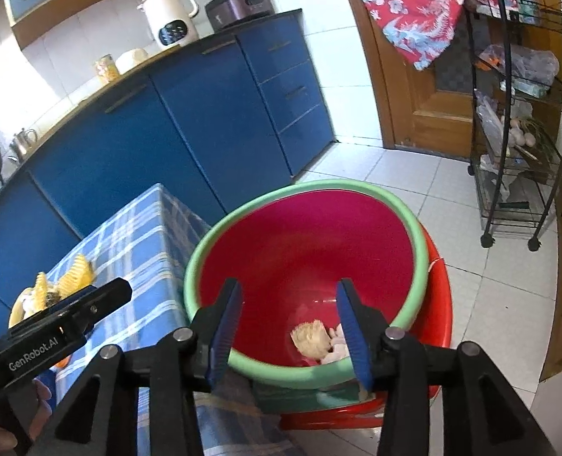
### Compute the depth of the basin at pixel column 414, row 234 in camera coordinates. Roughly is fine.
about 23 centimeters

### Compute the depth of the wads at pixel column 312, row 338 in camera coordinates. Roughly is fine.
about 38 centimeters

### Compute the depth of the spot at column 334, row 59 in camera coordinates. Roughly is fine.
about 104 centimeters

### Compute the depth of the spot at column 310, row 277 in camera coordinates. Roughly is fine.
about 44 centimeters

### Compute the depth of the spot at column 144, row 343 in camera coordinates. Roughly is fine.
about 21 centimeters

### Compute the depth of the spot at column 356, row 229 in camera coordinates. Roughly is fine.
about 34 centimeters

